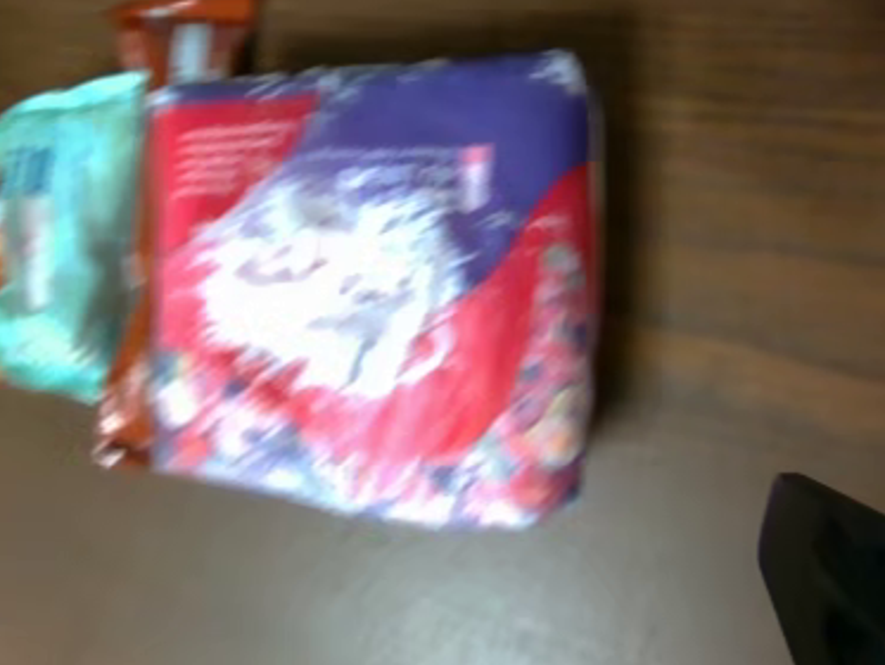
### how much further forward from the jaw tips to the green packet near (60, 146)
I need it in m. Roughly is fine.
Around 0.20 m

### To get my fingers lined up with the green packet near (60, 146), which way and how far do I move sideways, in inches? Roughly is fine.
Left: 4 in

